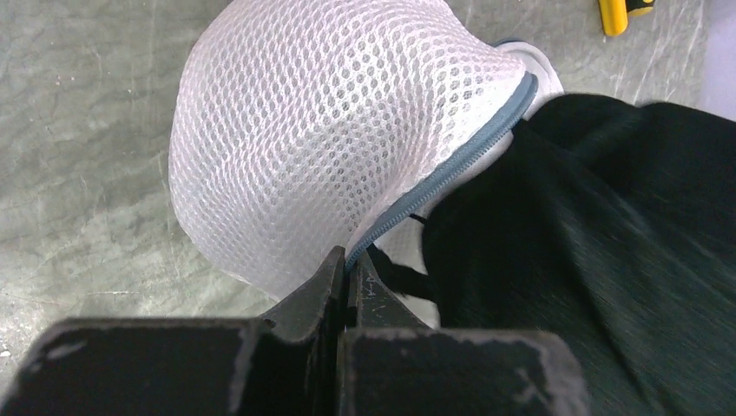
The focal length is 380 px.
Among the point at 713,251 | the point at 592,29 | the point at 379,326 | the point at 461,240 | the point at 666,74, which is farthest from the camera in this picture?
the point at 666,74

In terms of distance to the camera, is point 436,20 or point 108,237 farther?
point 108,237

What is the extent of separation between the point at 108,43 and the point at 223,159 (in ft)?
0.276

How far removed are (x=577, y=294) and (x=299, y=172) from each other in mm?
100

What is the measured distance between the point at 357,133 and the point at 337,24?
0.119 feet

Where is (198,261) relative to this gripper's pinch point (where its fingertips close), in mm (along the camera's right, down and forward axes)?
(-85, 10, 52)

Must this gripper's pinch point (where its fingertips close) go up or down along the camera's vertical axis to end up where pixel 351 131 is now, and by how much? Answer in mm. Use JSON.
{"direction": "up", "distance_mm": 44}

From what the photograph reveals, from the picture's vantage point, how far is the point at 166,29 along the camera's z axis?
17.3 cm

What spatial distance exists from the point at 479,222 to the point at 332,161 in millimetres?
60

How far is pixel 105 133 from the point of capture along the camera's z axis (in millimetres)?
168

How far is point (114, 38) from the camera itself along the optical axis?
16.3cm

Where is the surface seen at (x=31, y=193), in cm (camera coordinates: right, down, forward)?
(-14.4, -0.7, 15.9)

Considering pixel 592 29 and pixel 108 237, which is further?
pixel 592 29

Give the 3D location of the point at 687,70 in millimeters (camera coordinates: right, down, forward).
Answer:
(413, -180, 477)

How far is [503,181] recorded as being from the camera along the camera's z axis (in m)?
0.140

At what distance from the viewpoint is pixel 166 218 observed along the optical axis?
189mm

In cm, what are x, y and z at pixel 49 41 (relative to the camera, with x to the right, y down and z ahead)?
(-13.1, -7.0, 15.2)

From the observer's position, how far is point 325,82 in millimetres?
125

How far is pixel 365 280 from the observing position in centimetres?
10.4

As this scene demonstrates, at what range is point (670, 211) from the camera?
11.6 cm

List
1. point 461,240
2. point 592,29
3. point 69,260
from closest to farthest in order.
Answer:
point 461,240, point 69,260, point 592,29

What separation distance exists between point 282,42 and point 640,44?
1.448 ft

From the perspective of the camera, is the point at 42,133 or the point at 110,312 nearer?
the point at 42,133

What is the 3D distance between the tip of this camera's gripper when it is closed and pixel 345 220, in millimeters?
20

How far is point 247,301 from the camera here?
0.221 m

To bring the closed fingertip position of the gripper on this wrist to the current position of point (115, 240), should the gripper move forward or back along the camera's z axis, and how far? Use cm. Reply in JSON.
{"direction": "forward", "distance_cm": 2.9}

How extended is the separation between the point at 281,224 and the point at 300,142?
0.032 metres
